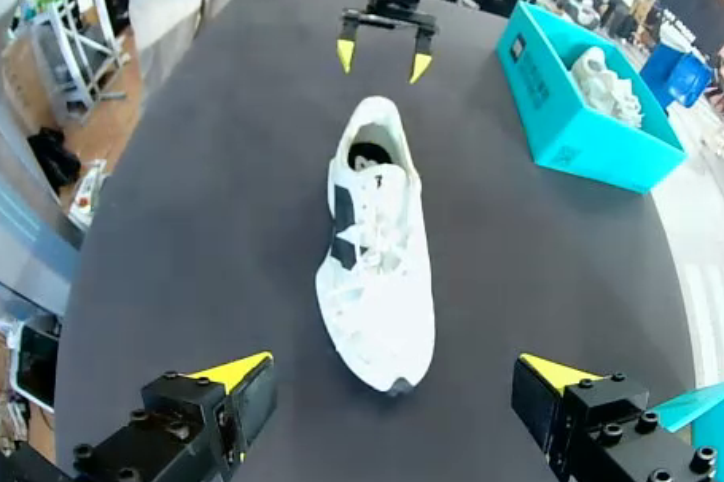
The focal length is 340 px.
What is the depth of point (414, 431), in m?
0.298
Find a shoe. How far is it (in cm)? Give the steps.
Position in the image: (377, 247)
Opposite edges: (328, 249), (427, 242)
Size in the image = sqrt((427 - 328)^2 + (249 - 242)^2) = 99 px
Actual size ≈ 9.2 cm
Depth = focal length * actual size / size in the image = 340 * 9.2 / 99 = 31.6 cm
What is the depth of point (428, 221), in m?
0.411
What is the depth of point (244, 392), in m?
0.079
